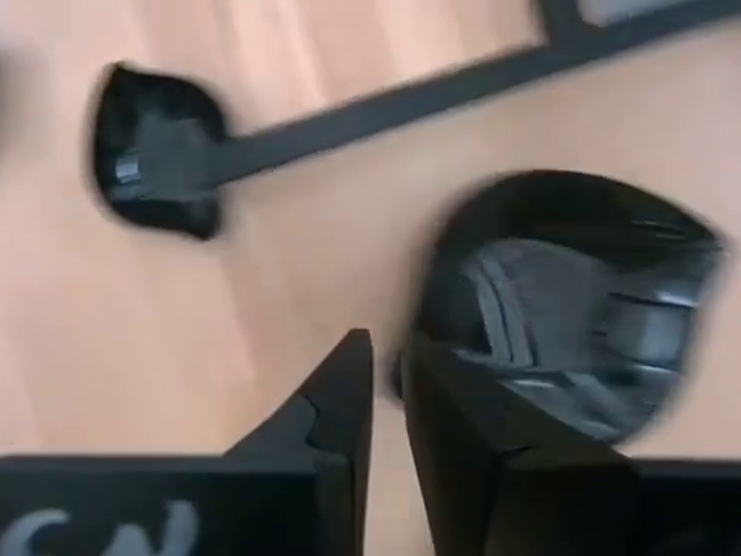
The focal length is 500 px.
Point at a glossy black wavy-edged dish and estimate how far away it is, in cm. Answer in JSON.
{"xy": [161, 128], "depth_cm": 28.4}
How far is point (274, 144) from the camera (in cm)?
13.7
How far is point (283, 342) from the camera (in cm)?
32.4
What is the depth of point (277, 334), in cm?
32.4
